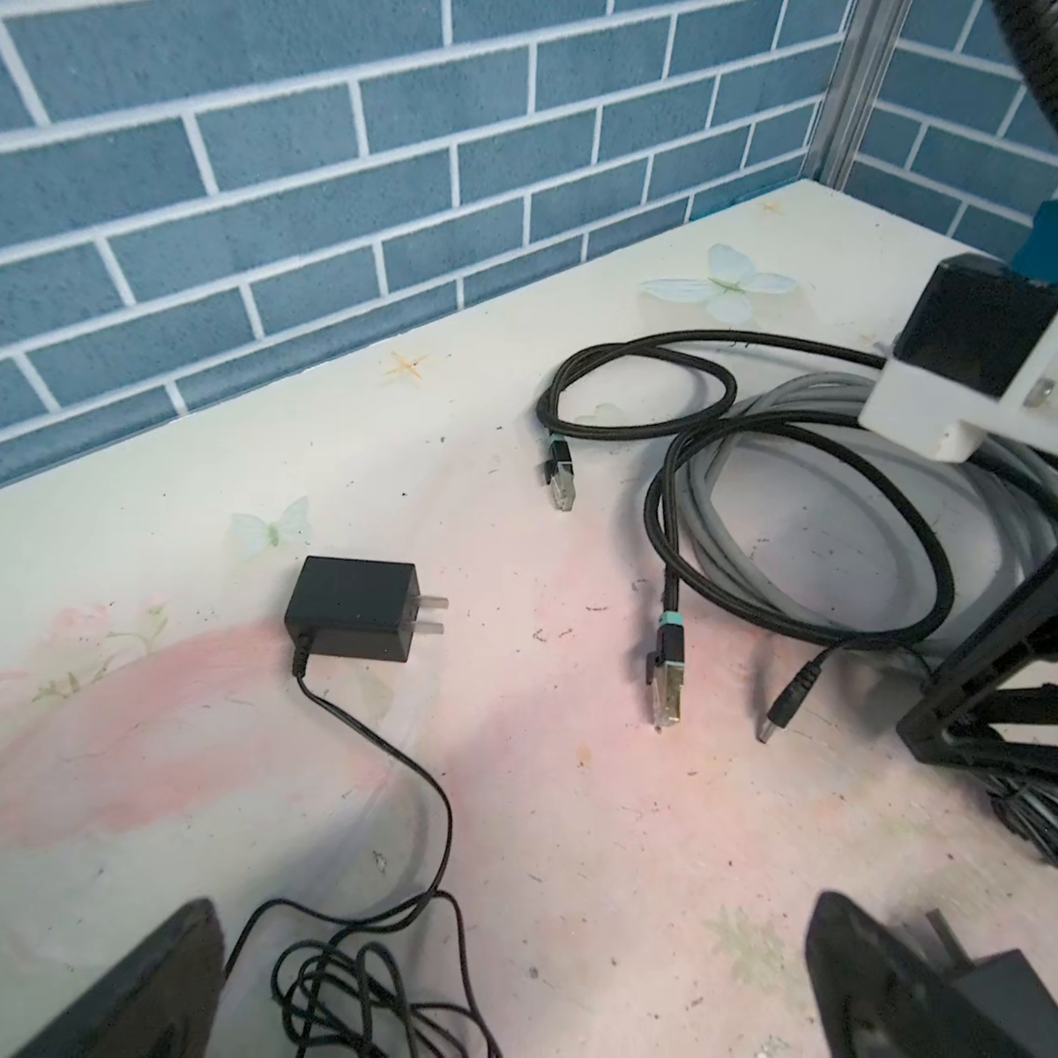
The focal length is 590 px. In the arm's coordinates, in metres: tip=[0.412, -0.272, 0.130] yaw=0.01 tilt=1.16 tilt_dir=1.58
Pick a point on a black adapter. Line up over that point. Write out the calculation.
Black adapter: at (358, 600)
Going straight down, the gripper lands at: (502, 1015)
Offset right in the image ≈ -0.061 m
Offset up in the image ≈ 0.133 m
Image right, in the arm's axes = (cos(yaw), sin(yaw)) = (cos(0.01), sin(0.01)) = (1.000, 0.010)
Image up, in the arm's axes = (-sin(yaw), cos(yaw)) = (-0.010, 1.000)
Move = offset right * image right + offset up * image up = -0.061 * (1.000, 0.010) + 0.133 * (-0.010, 1.000) = (-0.062, 0.132) m
Goal = tip + move = (0.412, -0.272) + (-0.062, 0.132) = (0.350, -0.140) m
Distance to move = sqrt((-0.062)^2 + 0.132^2) = 0.146 m
Lined up before moving (within 0.02 m)? 0.146 >= 0.02, so no
